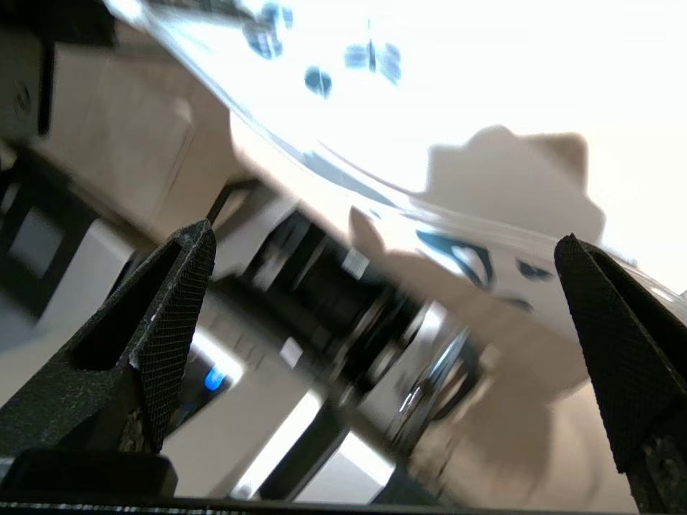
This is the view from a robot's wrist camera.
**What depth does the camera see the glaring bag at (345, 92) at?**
0.261 m or so.

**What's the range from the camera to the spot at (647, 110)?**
It's about 0.209 m away.

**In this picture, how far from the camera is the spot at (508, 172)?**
0.234 m.

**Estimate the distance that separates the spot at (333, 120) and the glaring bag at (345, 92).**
Roughly 0.017 m.

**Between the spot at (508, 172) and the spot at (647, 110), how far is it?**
Around 0.065 m.

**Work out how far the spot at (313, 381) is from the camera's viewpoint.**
Somewhere near 0.452 m.

